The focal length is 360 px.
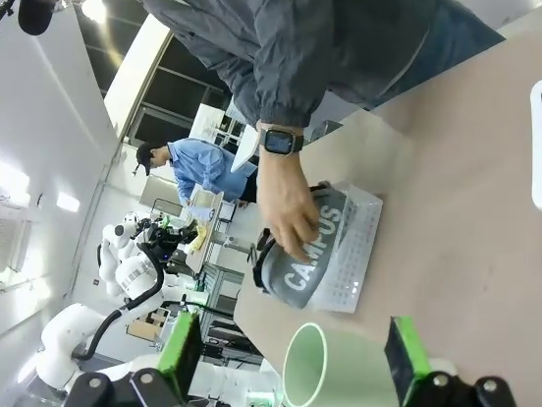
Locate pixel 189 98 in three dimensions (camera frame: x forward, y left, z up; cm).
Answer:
(582.7, 139.3, 180.6)

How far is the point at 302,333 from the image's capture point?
35.5 cm

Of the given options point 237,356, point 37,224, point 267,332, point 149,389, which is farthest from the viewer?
point 37,224

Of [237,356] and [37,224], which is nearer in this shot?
[237,356]

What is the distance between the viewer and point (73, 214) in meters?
4.348

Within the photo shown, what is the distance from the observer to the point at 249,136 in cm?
213.7

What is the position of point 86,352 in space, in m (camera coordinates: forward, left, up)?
(0.915, 0.565, -0.450)

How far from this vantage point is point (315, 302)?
0.526m

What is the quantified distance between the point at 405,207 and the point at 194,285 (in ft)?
8.369

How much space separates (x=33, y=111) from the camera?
8.004 feet

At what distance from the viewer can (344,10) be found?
55.7 centimetres

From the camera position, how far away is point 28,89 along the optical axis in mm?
2231

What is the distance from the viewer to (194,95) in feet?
19.171

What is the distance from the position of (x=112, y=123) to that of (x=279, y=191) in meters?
5.135

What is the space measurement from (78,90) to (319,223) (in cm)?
357.6

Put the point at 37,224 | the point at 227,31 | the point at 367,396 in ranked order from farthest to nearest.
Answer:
the point at 37,224
the point at 227,31
the point at 367,396

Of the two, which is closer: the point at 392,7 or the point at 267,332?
the point at 392,7

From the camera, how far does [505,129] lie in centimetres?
35.9

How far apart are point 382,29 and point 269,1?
0.825 feet

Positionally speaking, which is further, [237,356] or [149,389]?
[237,356]

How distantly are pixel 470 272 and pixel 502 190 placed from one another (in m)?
0.101

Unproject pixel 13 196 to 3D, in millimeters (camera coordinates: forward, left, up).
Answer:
(2504, 2234, 83)

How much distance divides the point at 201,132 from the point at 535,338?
190.00 inches
